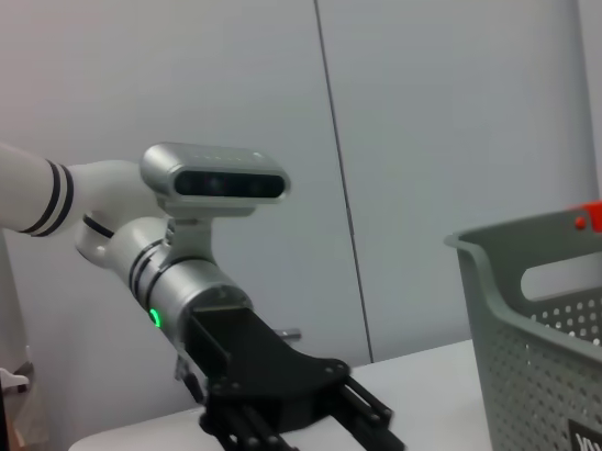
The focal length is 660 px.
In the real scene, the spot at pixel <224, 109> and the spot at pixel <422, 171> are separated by twenty-five centimetres, point to point.
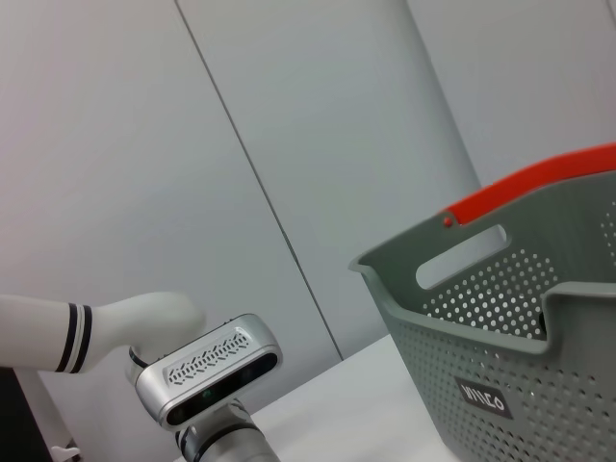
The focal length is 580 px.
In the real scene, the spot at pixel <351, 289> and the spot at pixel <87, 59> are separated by fifty centimetres, point to point.
